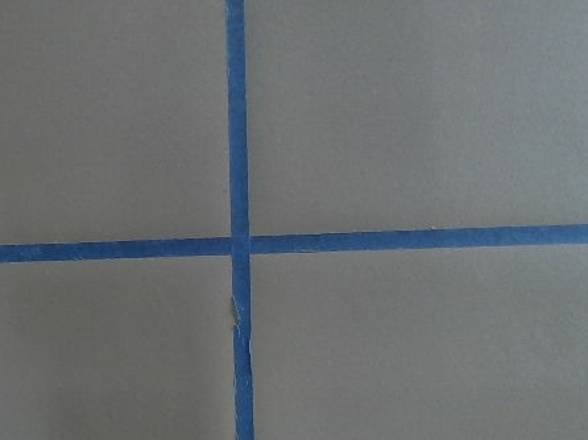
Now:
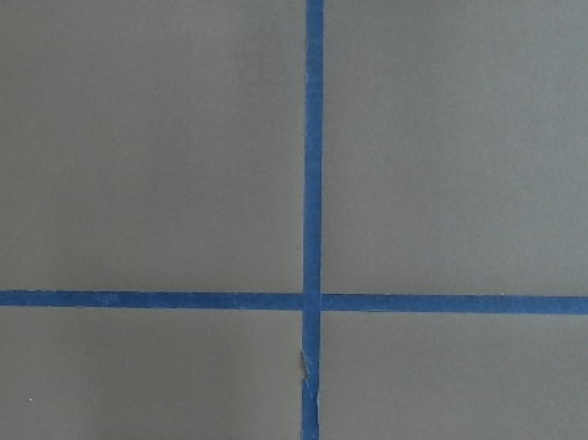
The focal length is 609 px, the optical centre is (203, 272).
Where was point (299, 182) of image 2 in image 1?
[223, 121]
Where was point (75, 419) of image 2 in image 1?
[2, 379]
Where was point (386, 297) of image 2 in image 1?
[316, 236]
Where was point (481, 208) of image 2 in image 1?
[410, 141]
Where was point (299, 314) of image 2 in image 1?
[228, 258]
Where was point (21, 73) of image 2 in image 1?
out of view
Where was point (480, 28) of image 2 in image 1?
out of view
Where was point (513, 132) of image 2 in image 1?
[440, 60]
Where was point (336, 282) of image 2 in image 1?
[265, 224]
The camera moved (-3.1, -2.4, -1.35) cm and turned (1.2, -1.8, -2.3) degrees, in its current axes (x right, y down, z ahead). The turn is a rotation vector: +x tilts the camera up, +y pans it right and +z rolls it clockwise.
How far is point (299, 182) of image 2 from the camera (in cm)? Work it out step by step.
Same point in image 1: (223, 121)
Lens distortion: small
With the camera's turn undone = (223, 121) rotated by (-1.2, 1.8, 2.3) degrees = (248, 136)
Disparity in x = 248 − 299 = -51 px
Pixels from centre = 248 − 203 = 45 px
Depth = (focal length × move right − pixels from centre × move ahead) ÷ disparity = (609 × (-3.1) − 45 × (-1.35)) ÷ (-51) = (-1887.9 − (-60.75)) ÷ (-51) = -1827.15 ÷ (-51) = 35.8 cm
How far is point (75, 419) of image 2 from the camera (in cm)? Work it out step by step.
Same point in image 1: (2, 379)
Lens distortion: small
With the camera's turn undone = (2, 379) rotated by (-1.2, 1.8, 2.3) degrees = (18, 383)
Disparity in x = 18 − 75 = -57 px
Pixels from centre = 18 − 203 = -185 px
Depth = (focal length × move right − pixels from centre × move ahead) ÷ disparity = (609 × (-3.1) − (-185) × (-1.35)) ÷ (-57) = (-1887.9 − 249.75) ÷ (-57) = -2137.65 ÷ (-57) = 37.5 cm
